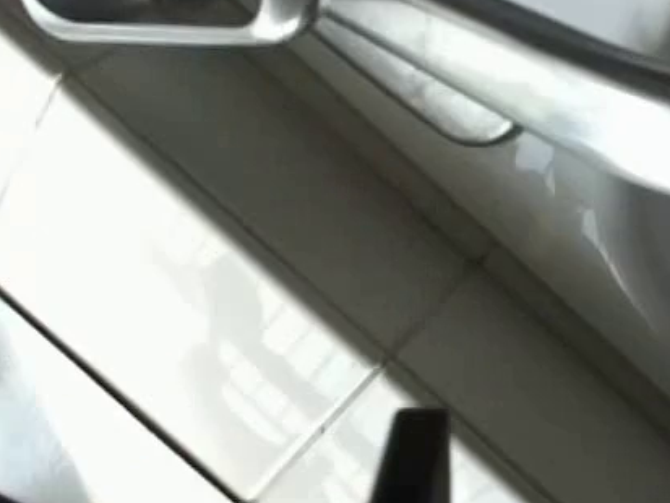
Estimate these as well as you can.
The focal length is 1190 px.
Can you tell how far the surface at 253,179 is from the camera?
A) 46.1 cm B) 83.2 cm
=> A
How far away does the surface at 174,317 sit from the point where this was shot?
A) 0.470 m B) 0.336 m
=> A
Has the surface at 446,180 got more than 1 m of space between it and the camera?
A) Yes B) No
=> B
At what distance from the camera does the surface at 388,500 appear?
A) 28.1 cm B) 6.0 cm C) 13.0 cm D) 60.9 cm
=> C
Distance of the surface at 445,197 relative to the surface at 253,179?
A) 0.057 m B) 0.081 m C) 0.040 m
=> B
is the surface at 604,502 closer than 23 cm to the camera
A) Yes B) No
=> B
